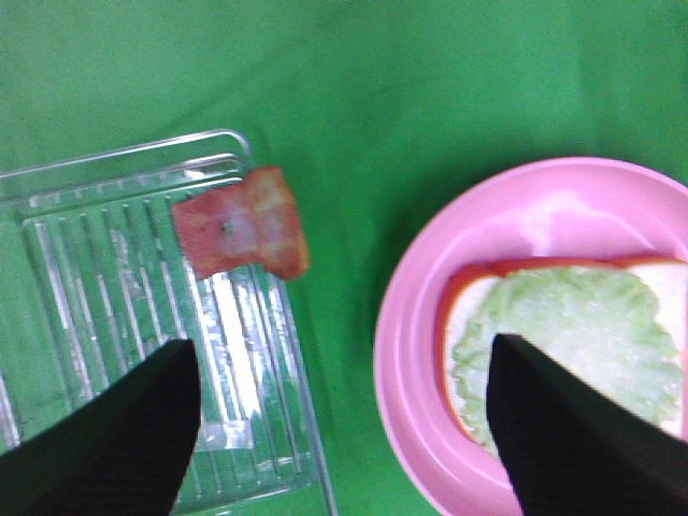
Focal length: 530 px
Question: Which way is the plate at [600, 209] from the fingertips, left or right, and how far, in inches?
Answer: It's 5.5 in to the right.

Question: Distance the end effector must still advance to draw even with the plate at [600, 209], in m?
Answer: Close to 0.169 m.

